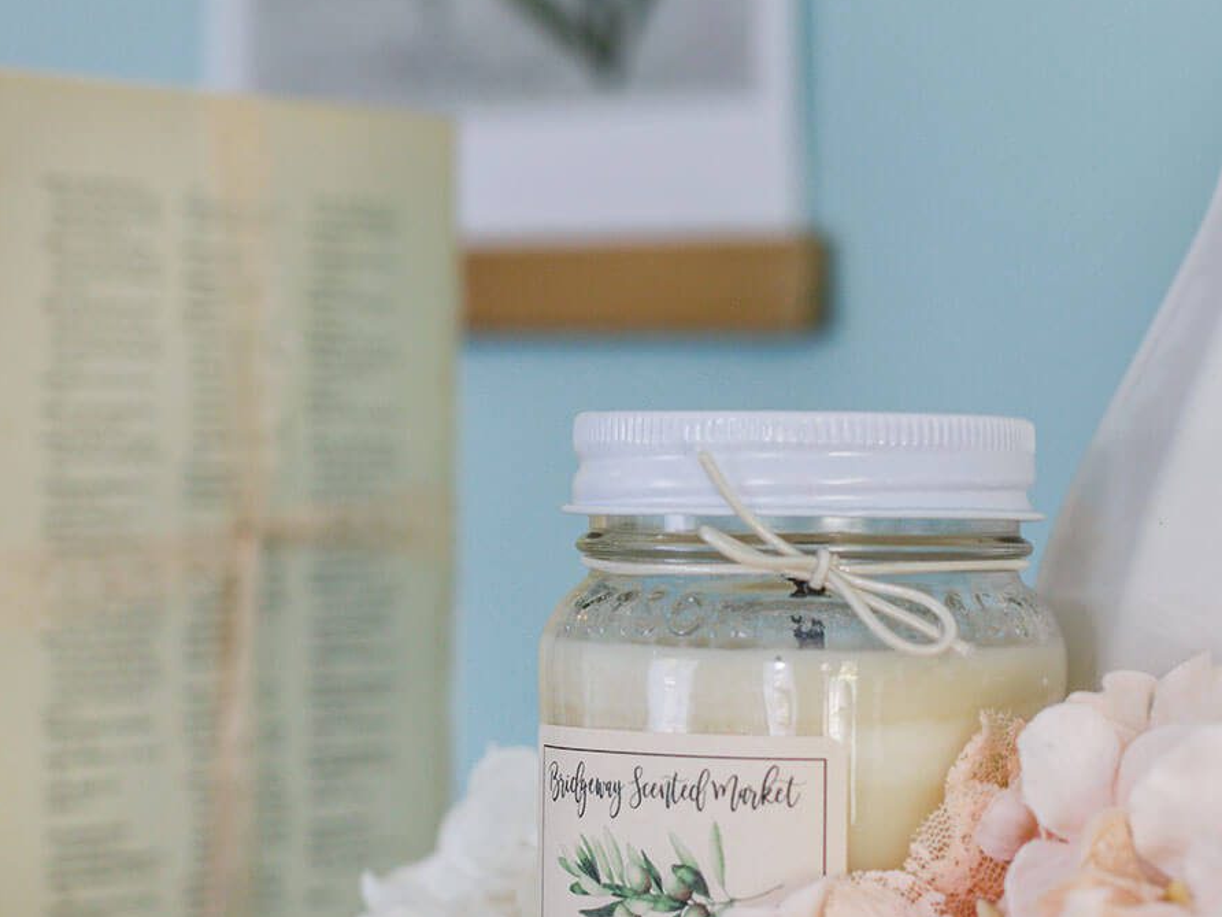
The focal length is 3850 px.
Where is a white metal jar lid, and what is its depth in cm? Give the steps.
Position in the image: (804, 463)
Opposite edges: (580, 463), (1035, 468)
Apparent size = sqrt((1035 - 580)^2 + (468 - 463)^2) = 455 px
Real size ≈ 7.3 cm
Depth = focal length * real size / apparent size = 3850 * 7.3 / 455 = 61.8 cm
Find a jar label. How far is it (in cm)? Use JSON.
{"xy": [661, 909], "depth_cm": 61.0}
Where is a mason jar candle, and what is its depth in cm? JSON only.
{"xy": [756, 702], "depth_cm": 60.6}
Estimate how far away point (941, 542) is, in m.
0.628
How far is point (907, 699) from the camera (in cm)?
61.1
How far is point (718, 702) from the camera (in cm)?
60.7
